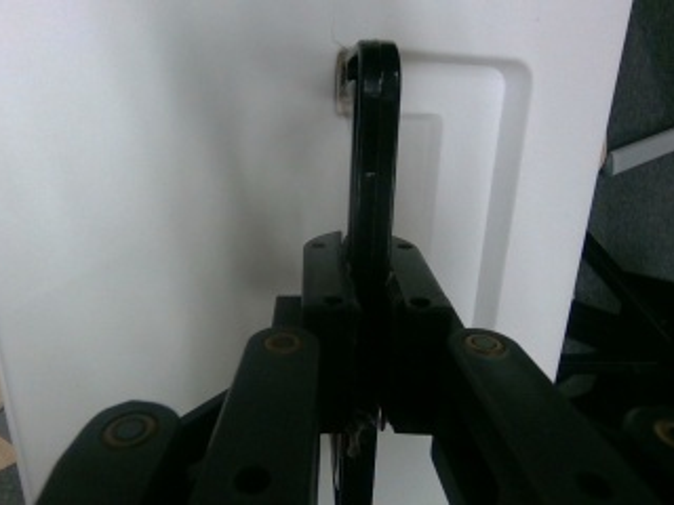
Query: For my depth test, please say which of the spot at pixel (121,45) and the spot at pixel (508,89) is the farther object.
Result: the spot at pixel (508,89)
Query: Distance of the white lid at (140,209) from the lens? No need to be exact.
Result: about 17 cm
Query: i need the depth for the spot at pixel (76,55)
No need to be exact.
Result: about 15 cm
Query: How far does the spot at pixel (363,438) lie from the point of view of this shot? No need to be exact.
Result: about 9 cm
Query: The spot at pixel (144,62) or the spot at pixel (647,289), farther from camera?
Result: the spot at pixel (647,289)
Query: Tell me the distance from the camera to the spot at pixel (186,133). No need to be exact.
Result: about 17 cm
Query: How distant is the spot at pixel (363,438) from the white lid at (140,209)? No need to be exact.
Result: about 13 cm
